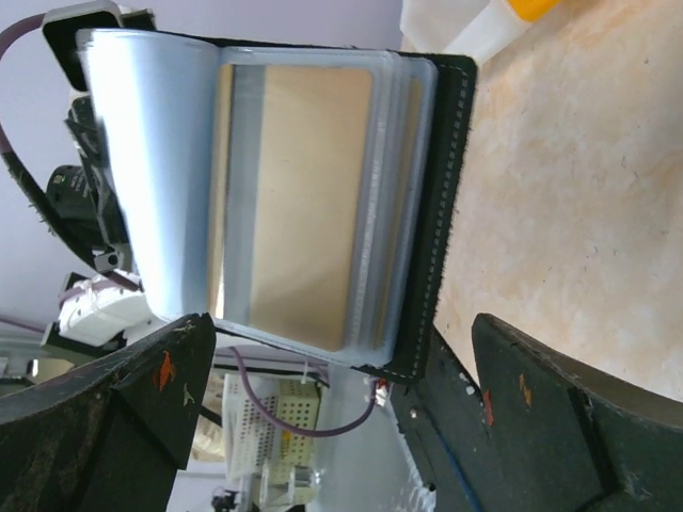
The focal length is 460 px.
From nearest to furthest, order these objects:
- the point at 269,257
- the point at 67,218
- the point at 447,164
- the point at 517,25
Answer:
the point at 447,164 → the point at 269,257 → the point at 517,25 → the point at 67,218

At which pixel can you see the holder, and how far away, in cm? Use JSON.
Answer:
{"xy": [326, 203], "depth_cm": 14.2}

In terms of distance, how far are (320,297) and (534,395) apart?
0.235ft

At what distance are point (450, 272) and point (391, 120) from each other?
31.0 centimetres

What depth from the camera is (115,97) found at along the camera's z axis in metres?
0.157

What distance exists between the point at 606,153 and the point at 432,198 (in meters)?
0.164

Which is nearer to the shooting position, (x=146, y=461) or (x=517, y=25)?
(x=146, y=461)

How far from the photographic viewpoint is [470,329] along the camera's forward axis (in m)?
0.370

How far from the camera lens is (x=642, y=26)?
229 millimetres

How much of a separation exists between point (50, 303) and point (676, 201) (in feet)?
2.897

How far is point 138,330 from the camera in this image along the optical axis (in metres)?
0.508

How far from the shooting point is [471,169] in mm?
404

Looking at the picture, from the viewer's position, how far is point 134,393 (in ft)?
0.316

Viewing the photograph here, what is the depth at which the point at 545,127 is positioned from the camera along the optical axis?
0.301 meters

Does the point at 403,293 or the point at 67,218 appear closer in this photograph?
the point at 403,293

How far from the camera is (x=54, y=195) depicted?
0.328 meters

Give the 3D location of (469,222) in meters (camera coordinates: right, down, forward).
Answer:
(0.110, -0.029, 0.396)

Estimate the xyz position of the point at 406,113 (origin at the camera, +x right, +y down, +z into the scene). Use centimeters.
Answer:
(1.8, -3.9, 12.8)
